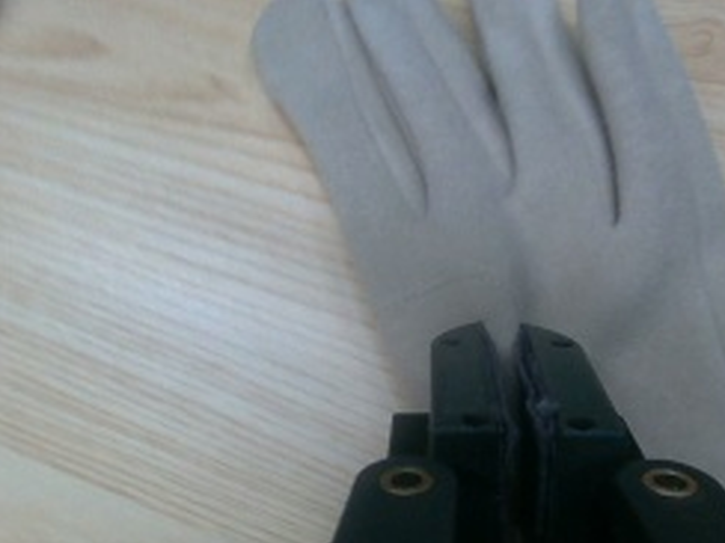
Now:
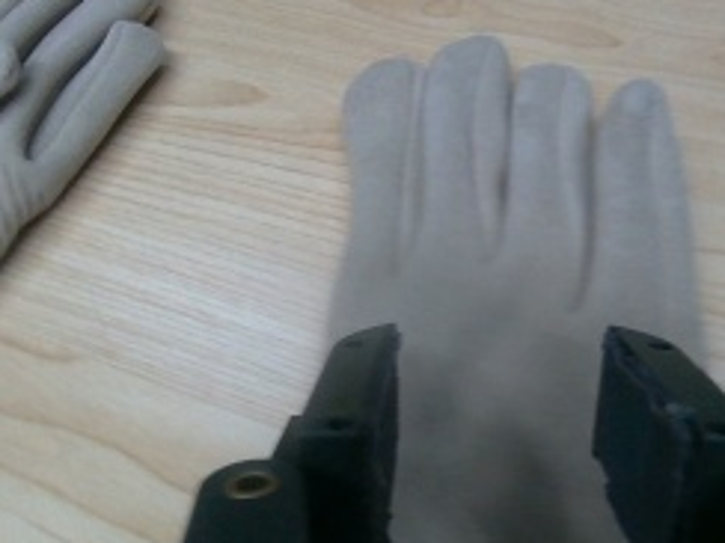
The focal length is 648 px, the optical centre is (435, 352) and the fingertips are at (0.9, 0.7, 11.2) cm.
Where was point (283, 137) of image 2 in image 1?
[121, 101]
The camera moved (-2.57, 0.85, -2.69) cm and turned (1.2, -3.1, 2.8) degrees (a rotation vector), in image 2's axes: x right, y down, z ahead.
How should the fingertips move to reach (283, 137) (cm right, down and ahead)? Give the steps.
Match in image 1: (121, 101)
Lens distortion: small
With the camera's turn undone = (121, 101) rotated by (-1.2, 3.1, -2.8) degrees = (154, 137)
Disparity in x = 154 - 283 = -129 px
Pixels from centre = 154 - 435 = -281 px
Depth = (focal length · move right - pixels from centre · move ahead) / disparity = (648 · (-2.57) - (-281) · (-2.69)) / (-129) = (-1665.36 - 755.89) / (-129) = -2421.25 / (-129) = 18.8 cm
Right of the camera = (x - centre x) · depth / focal length = (283 - 435) · 18.8 / 648 = -4.4 cm
Down from the camera = (y - centre y) · depth / focal length = (137 - 352) · 18.8 / 648 = -6.2 cm
Offset = (right, down, depth) - fingertips = (-4.4, -6.2, 18.8) - (0.9, 0.7, 11.2) = (-5.3, -6.9, 7.6) cm
Would the fingertips close on that exact spot? no
